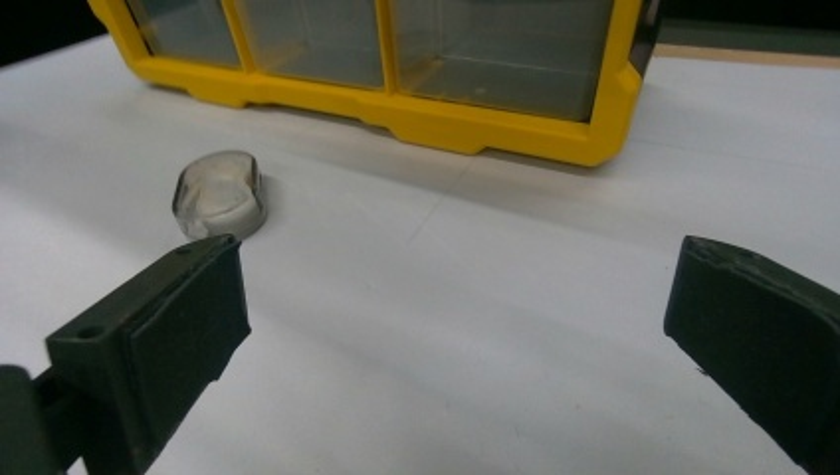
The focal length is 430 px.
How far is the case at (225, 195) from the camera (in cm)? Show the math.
Physical span ≈ 4.4 cm
Edges: (175, 195), (260, 195)
Apparent span = 260 − 175 = 85 px
Depth = focal length × physical span / apparent span = 430 × 4.4 / 85 = 22.3 cm
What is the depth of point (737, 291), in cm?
7.4
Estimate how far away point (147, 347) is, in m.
0.059
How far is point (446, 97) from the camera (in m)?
0.248
